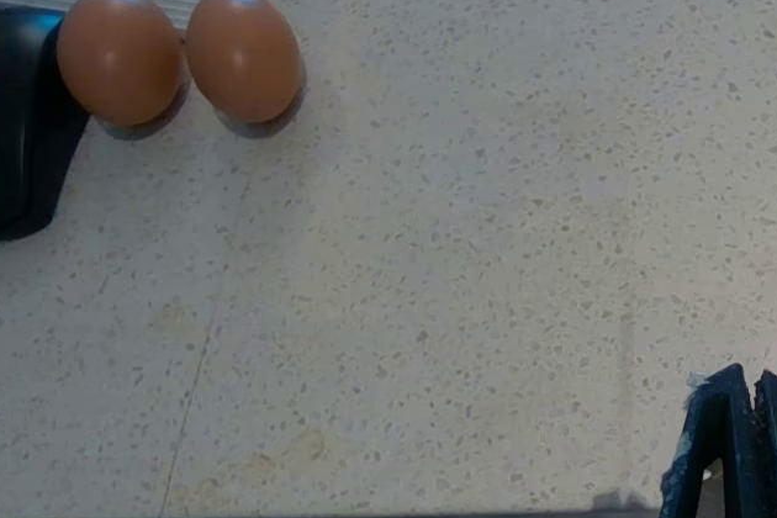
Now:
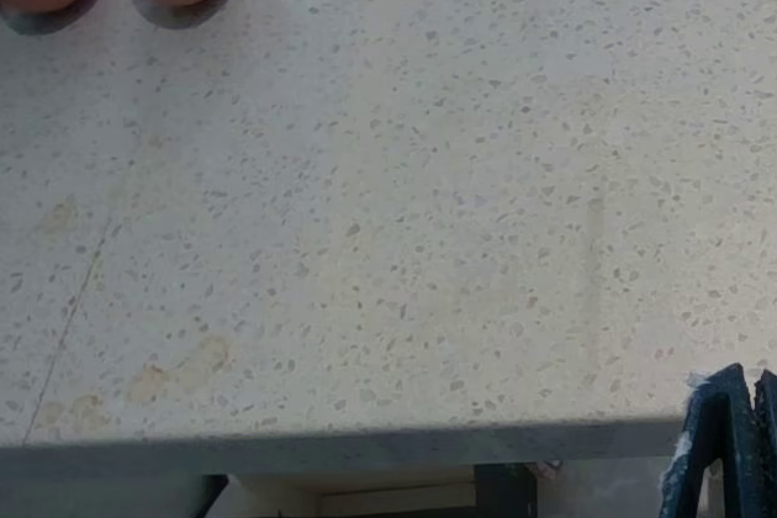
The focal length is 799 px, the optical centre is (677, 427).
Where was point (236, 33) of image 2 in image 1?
[307, 144]
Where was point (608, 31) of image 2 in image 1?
[635, 156]
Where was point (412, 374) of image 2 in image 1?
[479, 466]
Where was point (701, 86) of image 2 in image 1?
[715, 213]
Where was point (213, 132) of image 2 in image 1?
[295, 239]
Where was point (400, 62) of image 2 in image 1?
[454, 178]
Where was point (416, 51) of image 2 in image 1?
[468, 168]
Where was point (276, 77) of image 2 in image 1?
[346, 188]
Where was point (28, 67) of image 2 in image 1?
[125, 170]
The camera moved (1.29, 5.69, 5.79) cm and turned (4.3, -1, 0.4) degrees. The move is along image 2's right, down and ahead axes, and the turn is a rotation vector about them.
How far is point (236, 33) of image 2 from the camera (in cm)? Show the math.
Match in image 1: (307, 144)
Lens distortion: small
With the camera's turn undone = (307, 144) rotated by (-4.3, 1, -0.4) degrees = (330, 214)
Shift in y = 214 − 33 = 181 px
Pixels from centre = 214 − 427 = -213 px
Depth = (focal length × move down − pixels from centre × move ahead) ÷ shift = (799 × 5.69 − (-213) × 5.79) ÷ 181 = (4546.31 − (-1233.27)) ÷ 181 = 5779.58 ÷ 181 = 31.9 cm
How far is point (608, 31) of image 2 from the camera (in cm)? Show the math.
Match in image 1: (635, 156)
Lens distortion: small
With the camera's turn undone = (635, 156) rotated by (-4.3, 1, -0.4) degrees = (648, 222)
Shift in y = 222 − 31 = 191 px
Pixels from centre = 222 − 427 = -205 px
Depth = (focal length × move down − pixels from centre × move ahead) ÷ shift = (799 × 5.69 − (-205) × 5.79) ÷ 191 = (4546.31 − (-1186.95)) ÷ 191 = 5733.26 ÷ 191 = 30.0 cm
